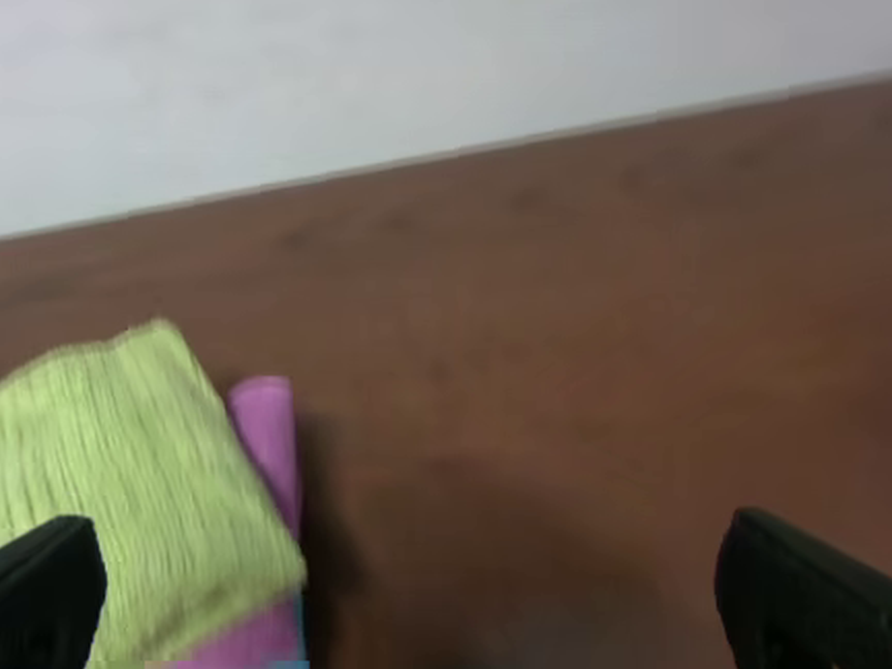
Prompt: Tell me whether the hand should shift up or down, as the wrist camera sees it, to point at the pink cloth near (261,643).
Response: Down

Prompt: lateral delta fingertips to the pink cloth near (261,643)
I need it in meters.
Response: 0.049 m left

Prompt: Teleop check — nudging the hand 0.046 m forward, would it still be short of the pink cloth near (261,643)? Write 1 for yes and 0 for no.
Response: 1

